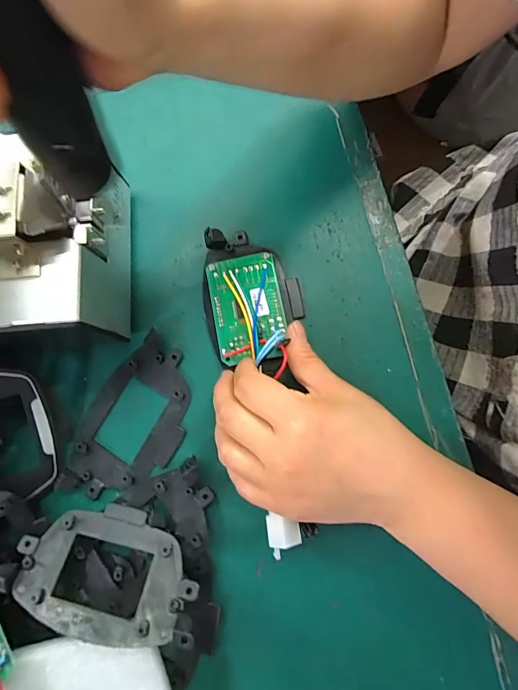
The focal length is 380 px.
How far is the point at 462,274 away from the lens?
36.3cm

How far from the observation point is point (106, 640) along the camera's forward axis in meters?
0.222

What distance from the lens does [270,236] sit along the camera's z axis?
285 mm

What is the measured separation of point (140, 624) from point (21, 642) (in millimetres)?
88

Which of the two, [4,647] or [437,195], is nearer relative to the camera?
[4,647]

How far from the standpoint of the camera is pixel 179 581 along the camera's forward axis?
241 mm

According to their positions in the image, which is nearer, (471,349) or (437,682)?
(437,682)

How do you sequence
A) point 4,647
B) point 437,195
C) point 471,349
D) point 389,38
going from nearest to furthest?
point 389,38 → point 4,647 → point 471,349 → point 437,195

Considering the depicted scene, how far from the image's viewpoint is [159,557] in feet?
0.811

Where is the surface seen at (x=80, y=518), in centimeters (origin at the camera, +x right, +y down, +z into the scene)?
(-12.0, 11.5, 25.7)

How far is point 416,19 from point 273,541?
0.305m

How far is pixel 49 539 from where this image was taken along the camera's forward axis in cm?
25.0

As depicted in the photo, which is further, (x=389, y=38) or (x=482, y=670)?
(x=482, y=670)

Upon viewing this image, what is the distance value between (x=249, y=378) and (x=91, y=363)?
0.434ft

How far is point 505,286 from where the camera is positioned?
0.967 ft

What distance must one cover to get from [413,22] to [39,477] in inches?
14.23

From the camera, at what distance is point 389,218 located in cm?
28.1

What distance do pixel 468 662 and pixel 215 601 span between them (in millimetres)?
154

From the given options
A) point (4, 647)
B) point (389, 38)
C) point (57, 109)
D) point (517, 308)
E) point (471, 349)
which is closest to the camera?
point (57, 109)

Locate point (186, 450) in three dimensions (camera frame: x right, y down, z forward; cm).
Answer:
(-5.1, 7.2, 26.8)

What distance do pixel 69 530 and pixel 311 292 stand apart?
0.229 meters

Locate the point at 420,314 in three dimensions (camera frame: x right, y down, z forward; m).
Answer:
(0.112, -0.022, 0.275)

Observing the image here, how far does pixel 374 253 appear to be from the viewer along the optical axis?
0.915 ft
